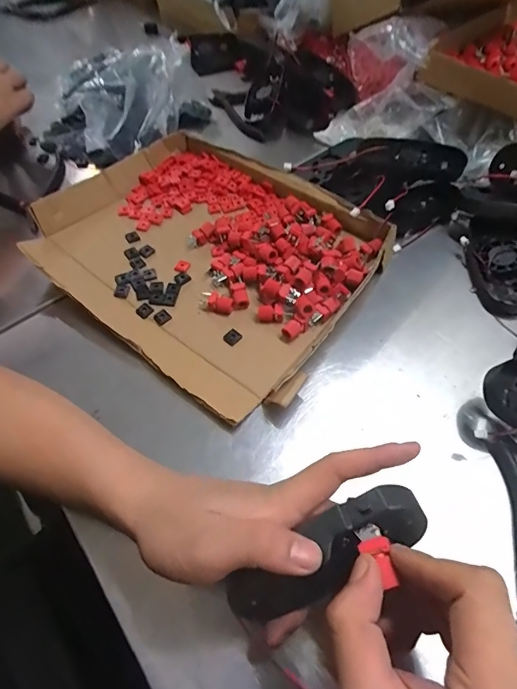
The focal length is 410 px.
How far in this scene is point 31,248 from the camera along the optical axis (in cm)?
42.5

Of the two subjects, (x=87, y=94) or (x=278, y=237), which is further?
(x=87, y=94)

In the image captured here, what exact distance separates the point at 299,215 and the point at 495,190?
20.2 cm

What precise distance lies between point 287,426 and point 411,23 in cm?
49.1

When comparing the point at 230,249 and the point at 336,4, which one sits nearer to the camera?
the point at 230,249

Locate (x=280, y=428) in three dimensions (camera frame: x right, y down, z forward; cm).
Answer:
(1.8, 6.9, 33.6)

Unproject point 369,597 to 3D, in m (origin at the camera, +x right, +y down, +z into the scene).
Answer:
(0.049, 0.113, 0.183)

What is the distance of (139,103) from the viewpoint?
0.56 meters

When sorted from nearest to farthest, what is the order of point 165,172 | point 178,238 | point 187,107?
1. point 178,238
2. point 165,172
3. point 187,107

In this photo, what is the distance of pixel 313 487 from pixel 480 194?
0.37m

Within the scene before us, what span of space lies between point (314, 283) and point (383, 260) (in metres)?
0.08

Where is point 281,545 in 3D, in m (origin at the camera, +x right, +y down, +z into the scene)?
(0.011, 0.097, 0.197)

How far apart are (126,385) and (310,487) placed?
201 mm

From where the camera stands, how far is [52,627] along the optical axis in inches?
19.51

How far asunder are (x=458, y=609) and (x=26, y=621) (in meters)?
0.53

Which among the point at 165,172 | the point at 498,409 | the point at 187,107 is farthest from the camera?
the point at 187,107

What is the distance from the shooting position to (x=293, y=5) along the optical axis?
63.3 centimetres

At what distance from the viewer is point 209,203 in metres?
0.49

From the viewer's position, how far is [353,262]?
0.39 m

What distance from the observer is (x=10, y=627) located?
478 mm

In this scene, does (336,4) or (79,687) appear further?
(336,4)

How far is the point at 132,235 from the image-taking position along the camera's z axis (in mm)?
456

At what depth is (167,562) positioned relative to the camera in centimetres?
21.6
